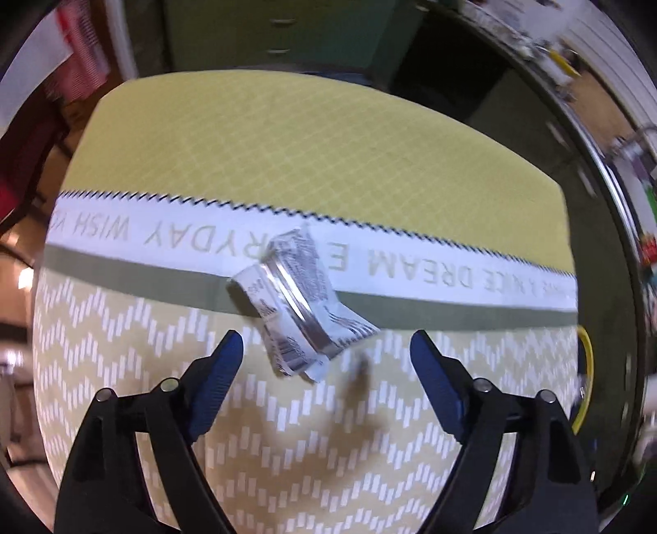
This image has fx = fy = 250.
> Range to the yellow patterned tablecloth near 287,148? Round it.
7 inches.
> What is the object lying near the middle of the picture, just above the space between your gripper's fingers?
A crumpled, silvery-white wrapper or packet
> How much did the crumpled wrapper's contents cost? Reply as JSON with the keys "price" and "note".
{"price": null, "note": "The price can't be told from the photo."}
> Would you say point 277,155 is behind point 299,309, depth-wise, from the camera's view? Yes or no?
Yes.
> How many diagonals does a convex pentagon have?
A convex pentagon has five diagonals.
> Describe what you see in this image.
Your black two-fingered gripper is above a surface covered with a yellow, white and beige patterned cloth, with a crumpled silvery wrapper lying on it and dark green cabinets in the background.
